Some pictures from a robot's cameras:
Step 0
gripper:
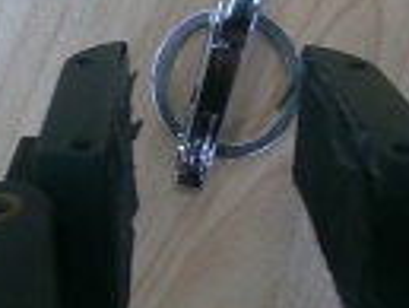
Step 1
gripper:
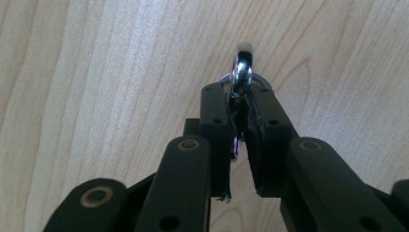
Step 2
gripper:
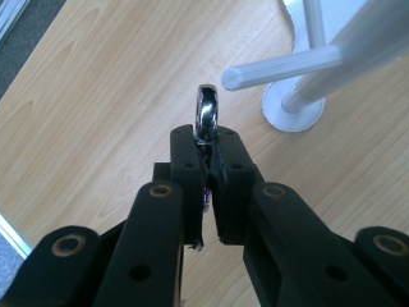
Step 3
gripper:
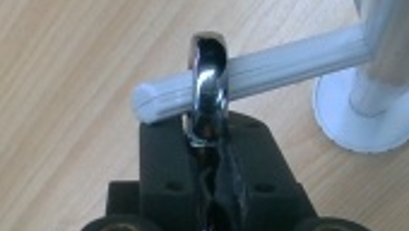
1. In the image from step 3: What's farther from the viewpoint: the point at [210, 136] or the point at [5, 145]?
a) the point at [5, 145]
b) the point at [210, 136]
a
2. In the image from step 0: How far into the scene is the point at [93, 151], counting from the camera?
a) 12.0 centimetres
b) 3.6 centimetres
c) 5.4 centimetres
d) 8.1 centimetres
d
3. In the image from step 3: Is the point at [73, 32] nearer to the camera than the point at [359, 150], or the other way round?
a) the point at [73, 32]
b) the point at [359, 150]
b
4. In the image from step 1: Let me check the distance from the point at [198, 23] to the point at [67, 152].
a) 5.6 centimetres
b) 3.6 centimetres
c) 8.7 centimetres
c
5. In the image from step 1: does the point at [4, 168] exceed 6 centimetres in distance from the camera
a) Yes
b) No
a
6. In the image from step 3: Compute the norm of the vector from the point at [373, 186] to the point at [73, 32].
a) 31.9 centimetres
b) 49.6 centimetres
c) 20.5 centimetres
c
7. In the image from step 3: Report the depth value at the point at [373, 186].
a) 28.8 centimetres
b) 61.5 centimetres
a
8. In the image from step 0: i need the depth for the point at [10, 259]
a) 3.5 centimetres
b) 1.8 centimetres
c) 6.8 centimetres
c
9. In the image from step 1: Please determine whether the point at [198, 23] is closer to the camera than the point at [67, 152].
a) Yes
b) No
a
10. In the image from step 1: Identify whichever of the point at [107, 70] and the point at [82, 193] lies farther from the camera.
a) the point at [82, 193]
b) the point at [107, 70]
b
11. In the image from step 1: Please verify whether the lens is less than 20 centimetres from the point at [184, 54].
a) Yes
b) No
a
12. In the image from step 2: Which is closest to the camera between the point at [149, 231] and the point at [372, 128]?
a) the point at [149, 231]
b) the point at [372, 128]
a
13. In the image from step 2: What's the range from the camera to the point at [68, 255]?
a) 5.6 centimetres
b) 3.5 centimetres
a
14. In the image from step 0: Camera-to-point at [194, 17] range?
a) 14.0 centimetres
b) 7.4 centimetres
a
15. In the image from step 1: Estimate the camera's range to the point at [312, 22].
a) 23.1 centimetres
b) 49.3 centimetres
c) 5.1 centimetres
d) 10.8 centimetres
d
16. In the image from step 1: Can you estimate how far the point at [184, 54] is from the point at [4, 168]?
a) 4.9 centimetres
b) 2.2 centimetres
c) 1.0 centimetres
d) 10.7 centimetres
d
